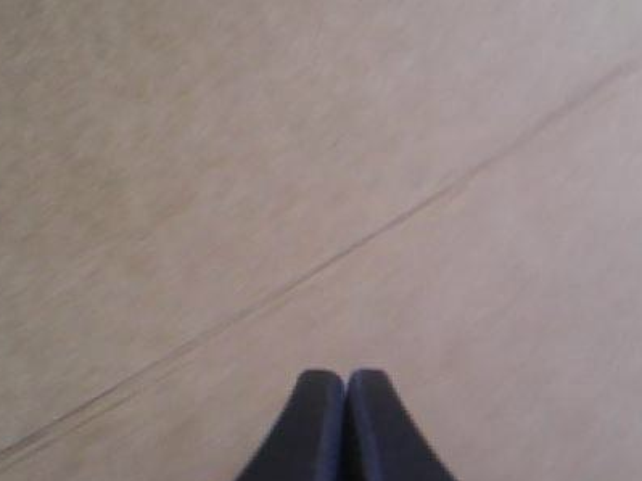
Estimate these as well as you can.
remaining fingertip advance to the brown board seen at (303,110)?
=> 19 centimeters
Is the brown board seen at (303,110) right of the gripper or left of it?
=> left
